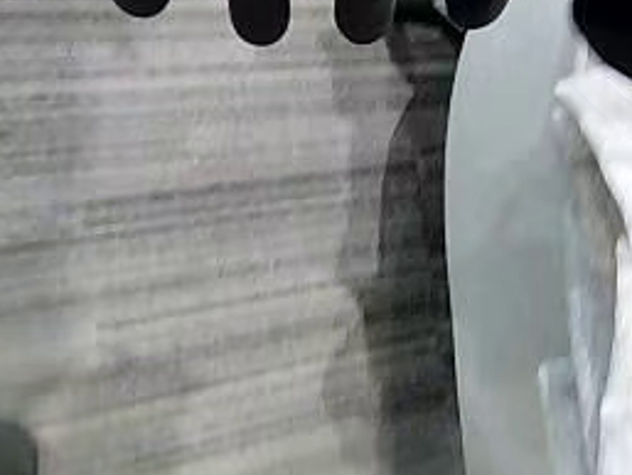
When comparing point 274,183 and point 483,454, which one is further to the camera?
point 274,183

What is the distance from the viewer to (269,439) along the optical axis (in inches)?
24.29

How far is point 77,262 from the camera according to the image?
0.553 m

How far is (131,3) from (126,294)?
1.406ft

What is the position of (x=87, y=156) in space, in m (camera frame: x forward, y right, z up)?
(0.552, -0.166, 0.059)

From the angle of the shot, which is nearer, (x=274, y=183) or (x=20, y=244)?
(x=20, y=244)

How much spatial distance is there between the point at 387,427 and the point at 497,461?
228 mm

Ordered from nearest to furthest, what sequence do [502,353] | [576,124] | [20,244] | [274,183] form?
1. [576,124]
2. [502,353]
3. [20,244]
4. [274,183]

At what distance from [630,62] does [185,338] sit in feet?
1.785

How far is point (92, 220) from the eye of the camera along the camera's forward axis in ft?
1.824

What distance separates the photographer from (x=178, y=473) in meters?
0.590

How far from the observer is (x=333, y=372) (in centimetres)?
63.8

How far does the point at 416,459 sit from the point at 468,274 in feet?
0.860

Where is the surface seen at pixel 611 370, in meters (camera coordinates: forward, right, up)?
(0.304, 0.113, -0.050)

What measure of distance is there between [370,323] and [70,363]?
0.239 meters

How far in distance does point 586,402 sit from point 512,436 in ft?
0.347

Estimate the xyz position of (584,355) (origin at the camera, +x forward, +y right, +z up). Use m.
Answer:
(0.323, 0.110, -0.048)

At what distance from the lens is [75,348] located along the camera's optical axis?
1.821ft

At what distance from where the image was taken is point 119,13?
557 millimetres

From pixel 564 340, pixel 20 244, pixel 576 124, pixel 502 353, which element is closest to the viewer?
pixel 576 124

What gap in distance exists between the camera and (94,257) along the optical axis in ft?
1.830

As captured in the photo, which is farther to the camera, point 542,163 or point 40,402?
point 40,402

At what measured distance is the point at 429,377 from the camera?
67.5 centimetres
